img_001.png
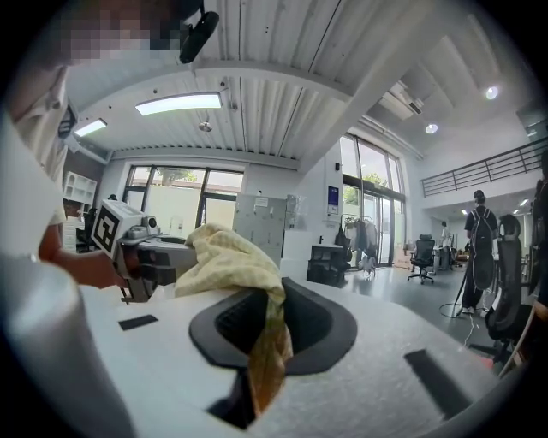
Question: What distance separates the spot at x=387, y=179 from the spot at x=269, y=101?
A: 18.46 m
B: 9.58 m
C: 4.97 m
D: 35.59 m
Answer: C

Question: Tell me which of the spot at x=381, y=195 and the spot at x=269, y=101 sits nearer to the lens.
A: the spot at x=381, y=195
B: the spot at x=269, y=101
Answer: B

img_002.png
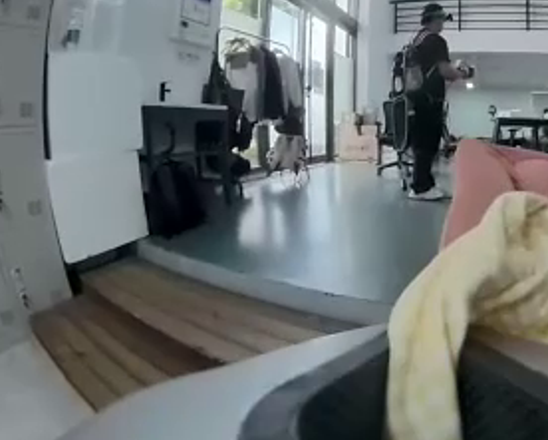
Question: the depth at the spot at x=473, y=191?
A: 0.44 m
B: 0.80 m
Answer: A

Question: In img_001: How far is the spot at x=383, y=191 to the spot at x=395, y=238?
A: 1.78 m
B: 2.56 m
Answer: A

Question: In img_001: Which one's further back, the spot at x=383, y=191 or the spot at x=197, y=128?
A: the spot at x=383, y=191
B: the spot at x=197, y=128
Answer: A

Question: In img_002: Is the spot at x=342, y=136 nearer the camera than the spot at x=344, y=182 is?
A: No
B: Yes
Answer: A

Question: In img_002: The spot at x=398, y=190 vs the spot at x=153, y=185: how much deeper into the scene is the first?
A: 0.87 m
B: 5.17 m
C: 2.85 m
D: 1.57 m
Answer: A

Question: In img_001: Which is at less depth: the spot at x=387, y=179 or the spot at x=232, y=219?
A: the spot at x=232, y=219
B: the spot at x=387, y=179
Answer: A

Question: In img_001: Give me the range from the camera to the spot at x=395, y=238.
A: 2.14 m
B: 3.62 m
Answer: B

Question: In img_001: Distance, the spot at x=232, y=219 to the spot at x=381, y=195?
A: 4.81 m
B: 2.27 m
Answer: A

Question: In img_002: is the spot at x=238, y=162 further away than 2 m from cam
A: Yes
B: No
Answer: A

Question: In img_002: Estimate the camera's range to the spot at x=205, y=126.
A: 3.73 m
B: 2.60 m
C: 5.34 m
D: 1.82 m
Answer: B

